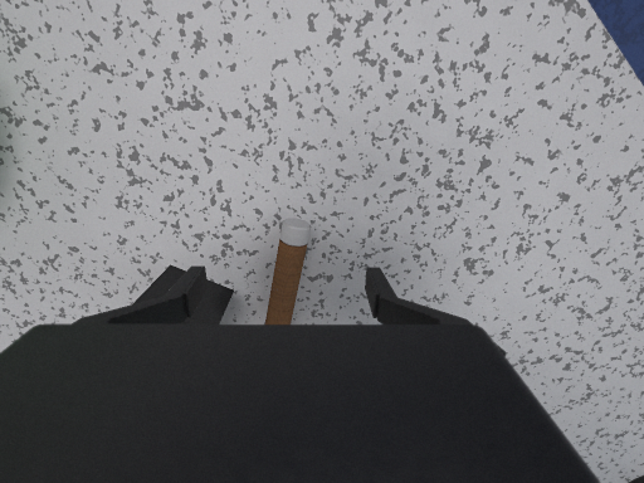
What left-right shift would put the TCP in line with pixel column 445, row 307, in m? 0.099 meters to the right
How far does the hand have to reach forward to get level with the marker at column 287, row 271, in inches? approximately 1.9 inches
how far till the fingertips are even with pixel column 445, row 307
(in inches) approximately 2.5 inches
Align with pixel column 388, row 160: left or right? right
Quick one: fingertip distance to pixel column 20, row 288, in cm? approximately 19.7 centimeters
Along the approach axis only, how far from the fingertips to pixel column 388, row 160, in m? approximately 0.065 meters
